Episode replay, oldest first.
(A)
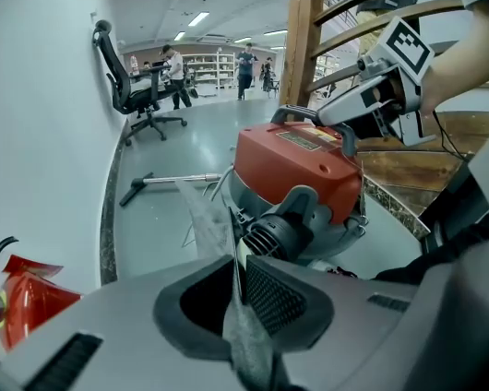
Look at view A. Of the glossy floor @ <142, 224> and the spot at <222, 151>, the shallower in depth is the glossy floor @ <142, 224>.
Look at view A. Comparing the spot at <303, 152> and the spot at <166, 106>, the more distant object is the spot at <166, 106>.
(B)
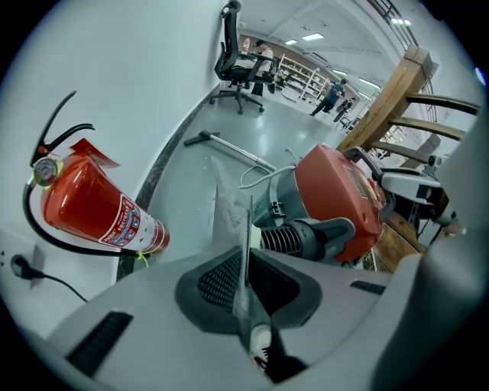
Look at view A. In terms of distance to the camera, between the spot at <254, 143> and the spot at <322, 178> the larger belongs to the spot at <254, 143>.
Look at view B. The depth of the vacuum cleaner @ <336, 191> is 12.3 centimeters.
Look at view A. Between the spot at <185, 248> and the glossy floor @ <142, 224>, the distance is 24.6 centimeters.
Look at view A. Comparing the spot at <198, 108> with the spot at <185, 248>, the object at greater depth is the spot at <198, 108>.
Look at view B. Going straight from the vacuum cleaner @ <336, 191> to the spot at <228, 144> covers 65.9 centimeters.
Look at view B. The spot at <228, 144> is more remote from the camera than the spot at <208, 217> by 18.4 centimeters.
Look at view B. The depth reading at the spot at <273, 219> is 20.6 centimeters.
